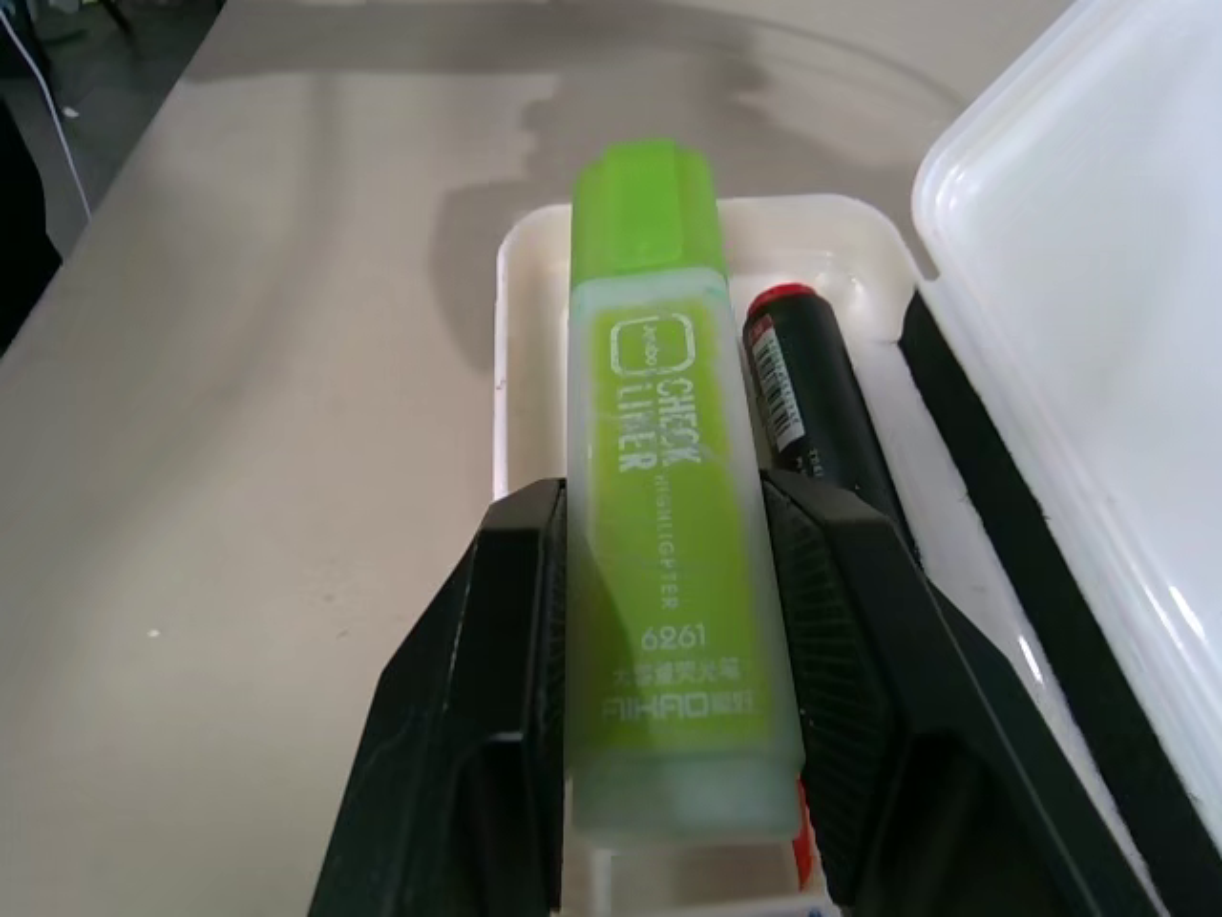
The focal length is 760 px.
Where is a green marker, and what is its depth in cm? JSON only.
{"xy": [684, 744], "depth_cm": 7.5}
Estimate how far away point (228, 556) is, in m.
0.149
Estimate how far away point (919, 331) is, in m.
0.160
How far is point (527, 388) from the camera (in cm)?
16.4
